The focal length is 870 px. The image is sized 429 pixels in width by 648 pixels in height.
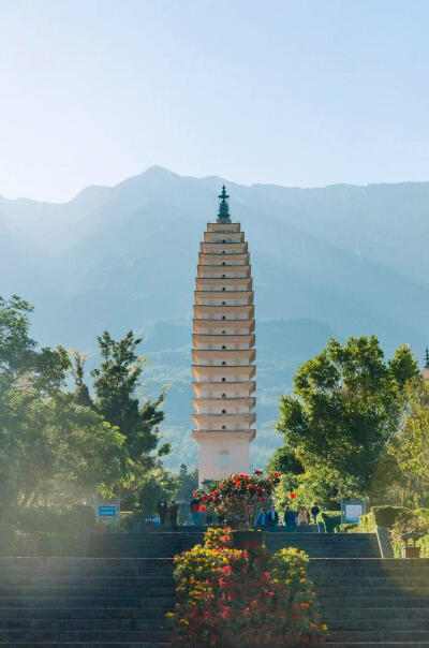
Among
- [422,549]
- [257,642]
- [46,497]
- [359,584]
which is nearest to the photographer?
[257,642]

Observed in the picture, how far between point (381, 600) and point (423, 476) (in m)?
16.9

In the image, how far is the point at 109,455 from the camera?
42.5 metres

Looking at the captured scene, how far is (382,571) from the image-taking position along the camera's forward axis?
22.5m

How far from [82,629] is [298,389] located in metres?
30.1

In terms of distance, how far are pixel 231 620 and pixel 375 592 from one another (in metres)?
4.55

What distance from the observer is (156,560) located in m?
23.6

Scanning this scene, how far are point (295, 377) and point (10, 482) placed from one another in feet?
65.2

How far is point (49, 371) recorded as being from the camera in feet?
122

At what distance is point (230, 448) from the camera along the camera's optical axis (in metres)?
78.8

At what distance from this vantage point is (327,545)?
2950 cm

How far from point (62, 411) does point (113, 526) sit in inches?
237

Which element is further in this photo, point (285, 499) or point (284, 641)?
point (285, 499)

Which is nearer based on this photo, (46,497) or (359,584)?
(359,584)

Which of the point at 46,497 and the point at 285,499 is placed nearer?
the point at 46,497

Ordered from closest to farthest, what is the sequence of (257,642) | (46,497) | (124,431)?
1. (257,642)
2. (46,497)
3. (124,431)

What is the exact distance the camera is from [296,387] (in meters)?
49.0

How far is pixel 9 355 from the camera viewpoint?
35.9m

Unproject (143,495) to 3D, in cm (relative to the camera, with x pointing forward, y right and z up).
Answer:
(7194, -587, -1407)

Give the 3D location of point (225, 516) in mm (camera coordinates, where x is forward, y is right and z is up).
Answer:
(22375, 288, -4926)

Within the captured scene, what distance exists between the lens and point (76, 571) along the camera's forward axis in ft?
73.7

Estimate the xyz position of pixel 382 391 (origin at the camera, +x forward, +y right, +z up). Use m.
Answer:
(47.56, 9.13, -3.65)

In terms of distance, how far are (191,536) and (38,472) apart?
10910 millimetres
